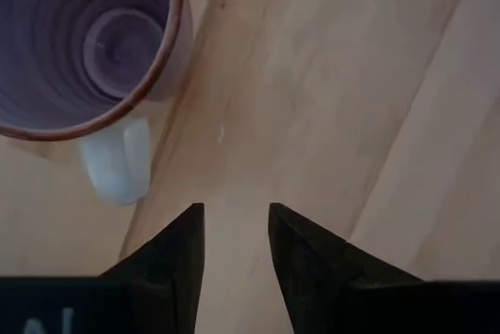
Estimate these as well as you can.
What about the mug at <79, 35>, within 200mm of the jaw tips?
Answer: yes
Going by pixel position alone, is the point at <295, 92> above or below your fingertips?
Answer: above
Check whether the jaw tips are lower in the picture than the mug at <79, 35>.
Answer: yes
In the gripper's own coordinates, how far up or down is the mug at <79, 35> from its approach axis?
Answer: 65mm up
